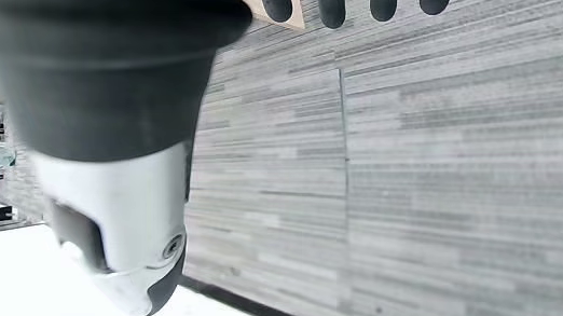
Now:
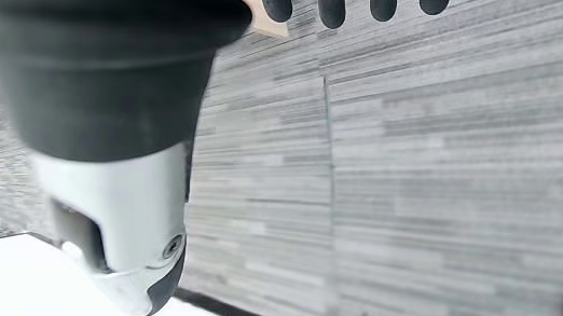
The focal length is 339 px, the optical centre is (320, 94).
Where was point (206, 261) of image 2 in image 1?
[219, 253]
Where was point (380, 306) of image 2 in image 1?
[394, 301]
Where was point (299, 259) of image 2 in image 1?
[312, 252]
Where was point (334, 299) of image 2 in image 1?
[348, 293]
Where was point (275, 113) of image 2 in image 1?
[290, 106]
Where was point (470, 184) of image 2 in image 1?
[491, 179]
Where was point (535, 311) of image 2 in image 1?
[557, 309]
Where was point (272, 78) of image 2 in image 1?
[287, 70]
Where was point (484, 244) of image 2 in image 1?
[504, 240]
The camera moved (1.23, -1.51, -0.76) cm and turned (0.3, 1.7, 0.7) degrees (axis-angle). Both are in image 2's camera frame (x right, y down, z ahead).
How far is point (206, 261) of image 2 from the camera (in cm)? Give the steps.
In image 1: (219, 253)
Lens distortion: small
With the camera's turn undone = (219, 253) rotated by (-0.3, -1.7, -0.7) degrees = (210, 258)
Shift in x = 210 − 206 = 4 px, too small to triangulate
Depth by eye ≈ 108.9 cm
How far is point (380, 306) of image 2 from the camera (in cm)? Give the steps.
In image 1: (394, 301)
Lens distortion: small
With the camera's turn undone = (394, 301) rotated by (-0.3, -1.7, -0.7) degrees = (386, 301)
Shift in x = 386 − 380 = 6 px, too small to triangulate
Depth by eye ≈ 72.8 cm
